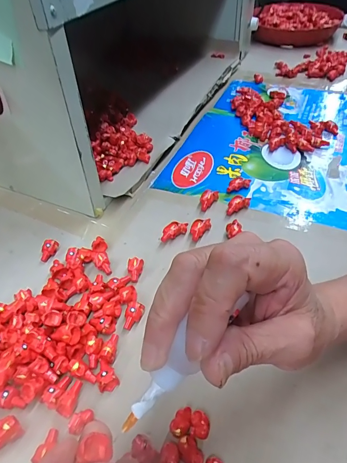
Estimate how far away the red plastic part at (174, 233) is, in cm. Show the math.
Opposite edges: (161, 236), (188, 224)
Physical size: about 3.5 cm
Size in pixels = sqrt((188 - 161)^2 + (236 - 224)^2) = 30 px
Focal length: about 340 px
Depth = focal length * physical size / size in pixels = 340 * 3.5 / 30 = 39.7 cm
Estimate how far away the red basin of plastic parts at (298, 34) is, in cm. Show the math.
Opposite edges: (257, 17), (343, 17)
Physical size: about 22.8 cm
Size in pixels = 343 - 257 = 86 px
Depth = focal length * physical size / size in pixels = 340 * 22.8 / 86 = 90.1 cm
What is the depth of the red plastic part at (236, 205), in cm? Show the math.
Opposite edges: (226, 210), (250, 199)
Physical size: about 3.4 cm
Size in pixels = sqrt((250 - 226)^2 + (210 - 199)^2) = 26 px
Depth = focal length * physical size / size in pixels = 340 * 3.4 / 26 = 44.5 cm
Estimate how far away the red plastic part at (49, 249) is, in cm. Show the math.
Opposite edges: (52, 239), (44, 262)
Physical size: about 2.9 cm
Size in pixels = sqrt((52 - 44)^2 + (262 - 239)^2) = 24 px
Depth = focal length * physical size / size in pixels = 340 * 2.9 / 24 = 41.1 cm
